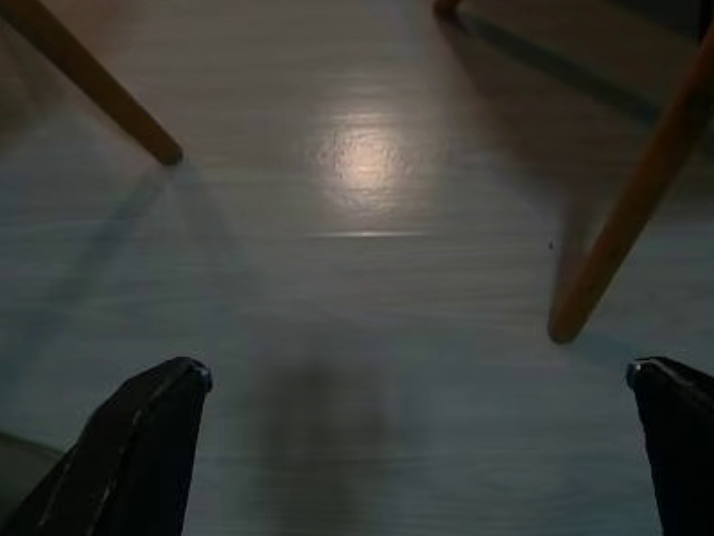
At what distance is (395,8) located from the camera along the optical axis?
0.723m

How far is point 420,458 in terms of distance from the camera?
524 millimetres

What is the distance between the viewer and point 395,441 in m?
0.530

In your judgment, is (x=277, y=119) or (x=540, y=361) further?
(x=277, y=119)

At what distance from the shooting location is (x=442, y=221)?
1.998 feet

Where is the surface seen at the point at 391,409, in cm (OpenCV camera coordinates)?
(2.6, 10.6, 54.0)

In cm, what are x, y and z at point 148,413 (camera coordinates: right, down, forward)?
(-2.5, 1.7, 8.5)

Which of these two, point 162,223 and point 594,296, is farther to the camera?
point 162,223

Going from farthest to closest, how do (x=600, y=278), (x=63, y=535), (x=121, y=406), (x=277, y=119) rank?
1. (x=277, y=119)
2. (x=600, y=278)
3. (x=121, y=406)
4. (x=63, y=535)

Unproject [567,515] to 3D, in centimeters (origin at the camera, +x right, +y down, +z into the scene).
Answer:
(14.8, 17.4, 50.0)

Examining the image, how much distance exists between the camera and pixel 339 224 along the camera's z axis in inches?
24.10

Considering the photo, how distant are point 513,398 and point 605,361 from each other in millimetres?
77

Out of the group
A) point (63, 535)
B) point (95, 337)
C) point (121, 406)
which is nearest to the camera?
point (63, 535)

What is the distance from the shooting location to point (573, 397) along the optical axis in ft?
1.759

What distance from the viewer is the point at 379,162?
63.9cm

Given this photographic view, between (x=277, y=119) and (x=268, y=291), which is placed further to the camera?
(x=277, y=119)

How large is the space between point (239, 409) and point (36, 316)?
18.9 centimetres

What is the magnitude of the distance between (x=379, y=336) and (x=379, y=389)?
4.3cm

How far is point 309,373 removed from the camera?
556 mm

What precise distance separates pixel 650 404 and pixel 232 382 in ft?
1.563

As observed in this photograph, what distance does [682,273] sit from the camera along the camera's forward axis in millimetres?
573

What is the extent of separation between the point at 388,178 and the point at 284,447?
0.245 metres

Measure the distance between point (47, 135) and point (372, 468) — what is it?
0.423 m
